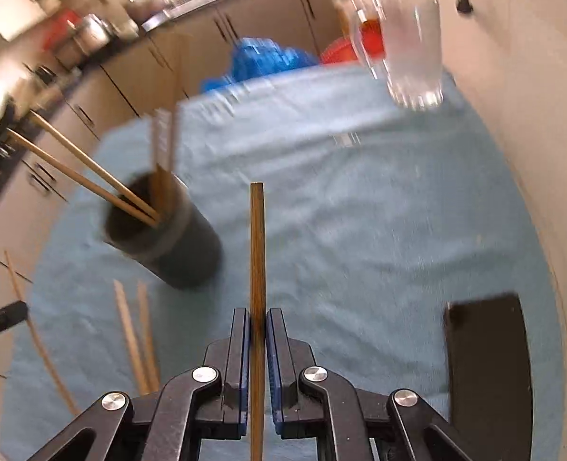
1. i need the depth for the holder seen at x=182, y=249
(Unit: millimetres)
About 233 millimetres.
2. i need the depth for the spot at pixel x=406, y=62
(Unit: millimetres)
About 303 millimetres.
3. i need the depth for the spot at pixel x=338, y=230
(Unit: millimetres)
About 276 millimetres.
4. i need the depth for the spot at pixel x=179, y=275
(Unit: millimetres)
About 253 millimetres.
